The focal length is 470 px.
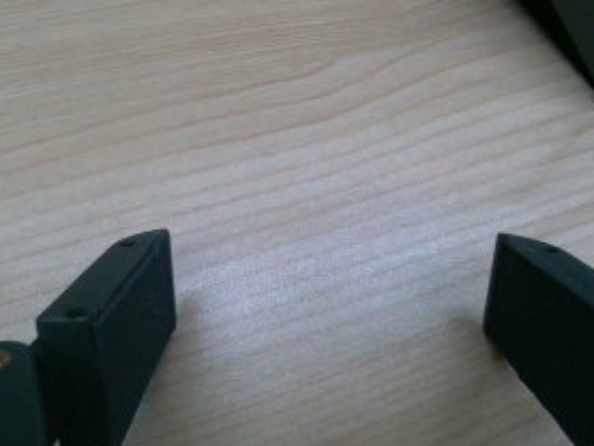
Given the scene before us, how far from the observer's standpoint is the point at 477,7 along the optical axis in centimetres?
16.8

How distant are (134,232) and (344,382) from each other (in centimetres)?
6.5

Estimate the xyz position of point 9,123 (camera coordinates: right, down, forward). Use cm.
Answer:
(-8.5, -3.0, 13.6)

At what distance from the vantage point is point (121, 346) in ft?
0.229

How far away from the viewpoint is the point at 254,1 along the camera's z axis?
16.6 cm

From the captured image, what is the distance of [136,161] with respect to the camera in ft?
0.429

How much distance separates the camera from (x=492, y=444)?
9.8 cm

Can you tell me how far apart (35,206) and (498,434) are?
0.126 m

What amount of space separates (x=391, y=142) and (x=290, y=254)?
1.83 inches

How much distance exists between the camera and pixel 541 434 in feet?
0.324

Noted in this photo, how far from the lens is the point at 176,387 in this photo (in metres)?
0.101

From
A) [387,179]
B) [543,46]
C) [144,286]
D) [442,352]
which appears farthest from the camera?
[543,46]

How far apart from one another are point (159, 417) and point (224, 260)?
0.128 ft

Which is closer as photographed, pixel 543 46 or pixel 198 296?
pixel 198 296

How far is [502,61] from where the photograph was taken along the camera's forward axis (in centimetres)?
15.5

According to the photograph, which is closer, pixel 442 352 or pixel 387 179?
pixel 442 352

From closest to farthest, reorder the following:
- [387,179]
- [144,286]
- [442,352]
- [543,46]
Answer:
[144,286]
[442,352]
[387,179]
[543,46]

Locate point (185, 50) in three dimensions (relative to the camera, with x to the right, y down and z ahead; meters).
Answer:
(-0.037, -0.057, 0.153)

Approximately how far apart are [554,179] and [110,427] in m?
0.127

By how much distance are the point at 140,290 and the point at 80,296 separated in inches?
0.41

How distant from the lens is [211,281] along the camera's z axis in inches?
4.49

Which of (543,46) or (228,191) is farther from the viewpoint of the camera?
(543,46)

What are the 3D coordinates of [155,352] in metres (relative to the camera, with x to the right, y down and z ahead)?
(-0.026, 0.024, 0.083)
